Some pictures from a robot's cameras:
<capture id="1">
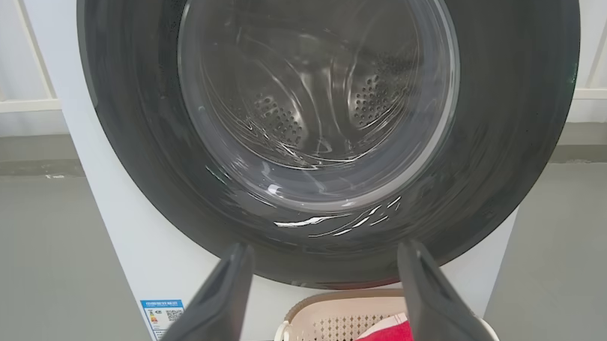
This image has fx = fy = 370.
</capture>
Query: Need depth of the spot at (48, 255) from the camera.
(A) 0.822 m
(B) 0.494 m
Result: A
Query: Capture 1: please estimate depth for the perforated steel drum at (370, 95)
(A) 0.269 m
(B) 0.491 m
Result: B
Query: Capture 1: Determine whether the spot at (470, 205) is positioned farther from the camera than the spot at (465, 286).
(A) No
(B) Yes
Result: A
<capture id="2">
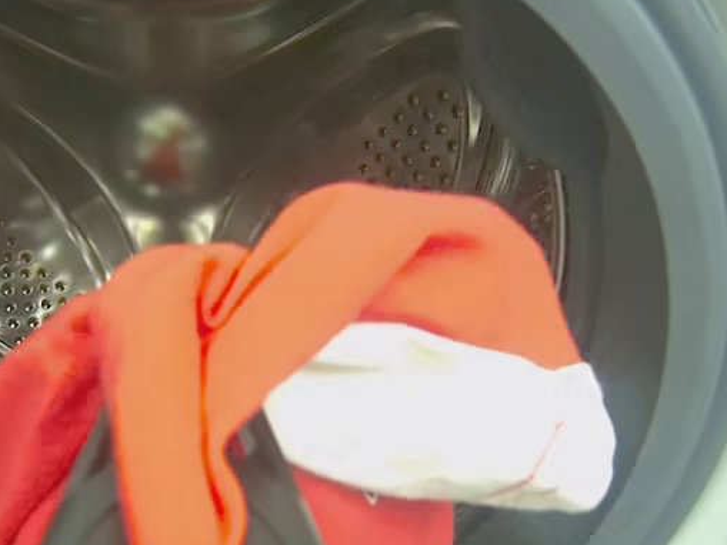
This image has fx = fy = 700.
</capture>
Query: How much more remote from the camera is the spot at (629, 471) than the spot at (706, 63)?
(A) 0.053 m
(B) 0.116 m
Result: A
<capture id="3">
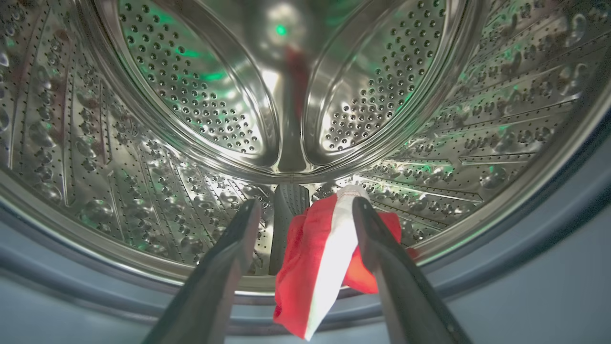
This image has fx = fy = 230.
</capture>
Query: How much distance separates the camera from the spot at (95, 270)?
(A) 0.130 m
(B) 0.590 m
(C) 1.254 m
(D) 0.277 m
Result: A
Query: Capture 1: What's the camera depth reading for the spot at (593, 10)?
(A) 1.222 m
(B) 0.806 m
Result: A
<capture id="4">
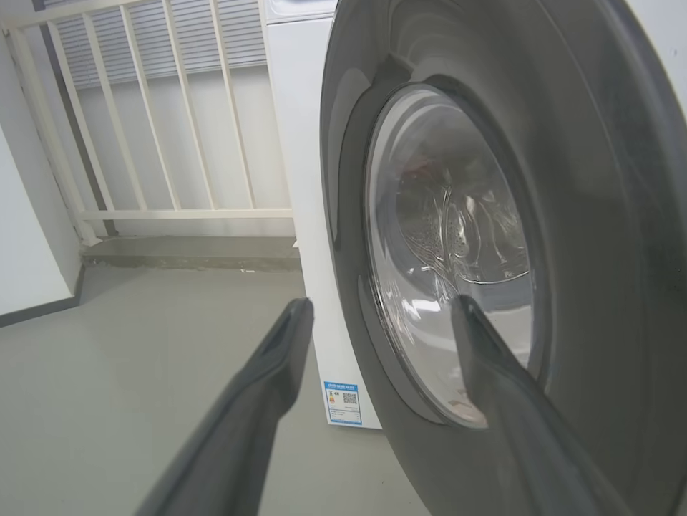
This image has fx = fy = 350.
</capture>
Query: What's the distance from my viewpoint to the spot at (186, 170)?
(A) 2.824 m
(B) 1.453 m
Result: B
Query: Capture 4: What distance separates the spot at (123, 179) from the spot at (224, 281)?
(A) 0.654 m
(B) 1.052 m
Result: A
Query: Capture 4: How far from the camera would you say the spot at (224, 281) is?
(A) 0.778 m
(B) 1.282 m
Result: B
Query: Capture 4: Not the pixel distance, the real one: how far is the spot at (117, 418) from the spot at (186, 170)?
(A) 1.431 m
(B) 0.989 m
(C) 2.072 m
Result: B
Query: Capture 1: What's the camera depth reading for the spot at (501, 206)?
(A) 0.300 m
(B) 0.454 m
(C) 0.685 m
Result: B
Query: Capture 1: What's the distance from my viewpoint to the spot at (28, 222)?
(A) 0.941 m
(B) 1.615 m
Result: A
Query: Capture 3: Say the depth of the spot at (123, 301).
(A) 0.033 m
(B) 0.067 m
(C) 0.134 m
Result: C
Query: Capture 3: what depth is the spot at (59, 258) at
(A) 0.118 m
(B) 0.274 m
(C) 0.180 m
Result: A
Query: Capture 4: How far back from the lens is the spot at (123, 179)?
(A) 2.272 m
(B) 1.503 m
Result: B
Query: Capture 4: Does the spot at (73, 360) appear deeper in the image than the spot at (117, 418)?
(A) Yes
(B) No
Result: A
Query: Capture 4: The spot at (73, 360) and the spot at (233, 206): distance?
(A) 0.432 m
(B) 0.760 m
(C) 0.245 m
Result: B
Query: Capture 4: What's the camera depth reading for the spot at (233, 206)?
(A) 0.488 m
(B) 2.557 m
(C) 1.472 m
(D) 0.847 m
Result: C
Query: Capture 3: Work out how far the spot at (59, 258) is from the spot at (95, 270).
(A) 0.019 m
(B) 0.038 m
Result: A
